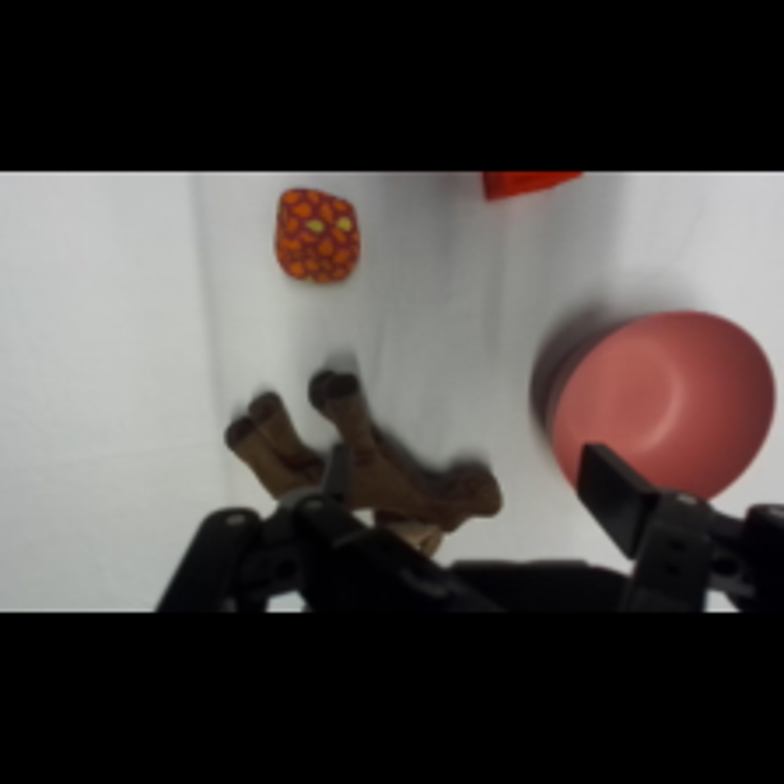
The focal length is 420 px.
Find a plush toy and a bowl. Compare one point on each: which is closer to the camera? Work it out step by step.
Plush toy: at (316, 239), depth ≈ 31.3 cm
Bowl: at (687, 400), depth ≈ 37.8 cm
Comparison: 31.3 < 37.8
Answer: plush toy
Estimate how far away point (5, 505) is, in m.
0.41
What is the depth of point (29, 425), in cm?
38.9
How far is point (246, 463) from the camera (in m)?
0.37
